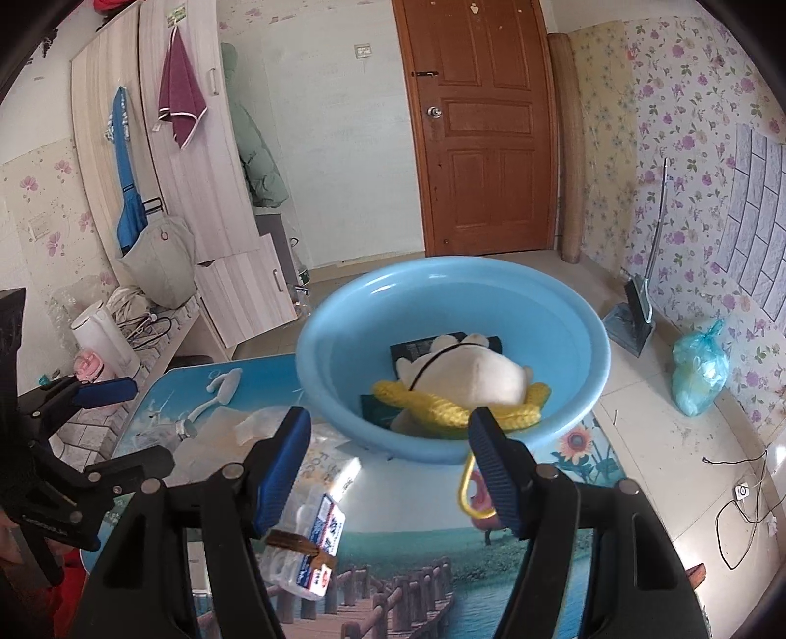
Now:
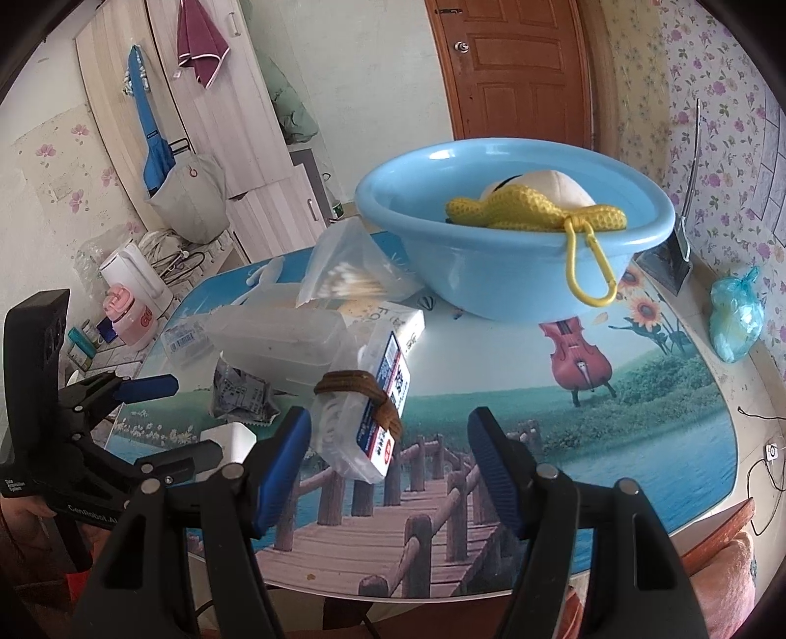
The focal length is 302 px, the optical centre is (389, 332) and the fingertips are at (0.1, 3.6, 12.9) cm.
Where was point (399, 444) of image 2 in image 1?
[335, 570]
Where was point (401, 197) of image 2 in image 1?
[345, 336]
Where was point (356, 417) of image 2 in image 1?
[295, 568]
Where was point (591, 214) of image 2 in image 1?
[502, 419]
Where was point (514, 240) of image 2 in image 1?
[423, 451]
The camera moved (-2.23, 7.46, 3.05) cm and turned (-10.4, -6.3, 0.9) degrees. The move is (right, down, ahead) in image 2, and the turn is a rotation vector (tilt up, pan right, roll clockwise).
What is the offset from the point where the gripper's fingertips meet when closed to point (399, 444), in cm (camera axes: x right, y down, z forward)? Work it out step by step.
Same point in image 1: (335, 570)
Lens distortion: too large to triangulate
Depth by eye ≈ 16.9 cm
Right of the camera ≈ 0.6 cm
Down from the camera ≈ 6.6 cm
From the fingertips = (right, down, depth) - fingertips = (0.6, 6.6, 16.9) - (0.1, 3.6, 12.9) = (0.5, 3.0, 4.0) cm
Between the fingers? no
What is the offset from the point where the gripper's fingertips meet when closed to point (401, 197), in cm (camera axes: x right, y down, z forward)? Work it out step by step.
Same point in image 1: (345, 336)
Lens distortion: too large to triangulate
Depth by eye ≈ 26.0 cm
Right of the camera ≈ 1.1 cm
Down from the camera ≈ -12.4 cm
From the fingertips = (right, down, depth) - fingertips = (1.1, -12.4, 26.0) - (0.1, 3.6, 12.9) = (1.0, -16.0, 13.1) cm
Between the fingers? no
